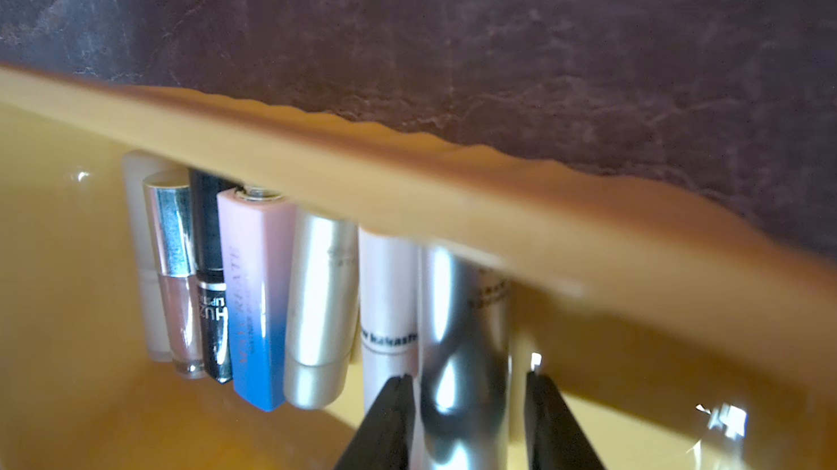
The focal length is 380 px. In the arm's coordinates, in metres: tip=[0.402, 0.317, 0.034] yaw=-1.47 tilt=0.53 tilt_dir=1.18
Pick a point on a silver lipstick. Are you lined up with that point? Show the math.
Silver lipstick: pixel (461, 464)
Where the gripper would land: (466, 400)
Gap right in the image ≈ 0.003 m
Gap up in the image ≈ -0.010 m
Image right, in the arm's axes = (cos(yaw), sin(yaw)) = (cos(-1.47), sin(-1.47)) = (0.101, -0.995)
Image up, in the arm's axes = (-sin(yaw), cos(yaw)) = (0.995, 0.101)
Move = gap right × image right + gap up × image up = 0.003 × (0.101, -0.995) + (-0.010) × (0.995, 0.101) = (-0.010, -0.004) m
New position = tip + move = (0.402, 0.317) + (-0.010, -0.004) = (0.392, 0.313) m
Length of the move = √((-0.010)² + (-0.004)²) = 0.011 m
Lined up (within 0.02 m)? 0.011 < 0.02, so yes
